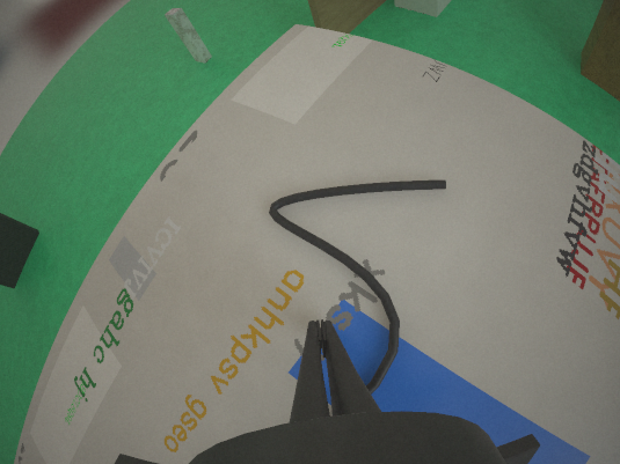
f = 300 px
How far back from the lens is point (140, 216)? Roughly is fine.
20 cm

In this picture, how far from the camera is point (70, 203)? Roughly is fine.
133 cm

How far from point (140, 216) is point (366, 119)? Roughly is fine.
18 cm

How far off is point (70, 203) from point (400, 97)? Roughly is fine.
186 cm

How far back from the lens is point (287, 232)? Roughly is fine.
17 cm

From this vantage point, how far off is point (366, 119)? Roughly is fine.
18 cm

Which object lies further away from the lens, point (504, 93) or point (90, 169)?
Point (90, 169)

Estimate how far from the lens point (400, 97) is. Roughly is fine.
18 cm

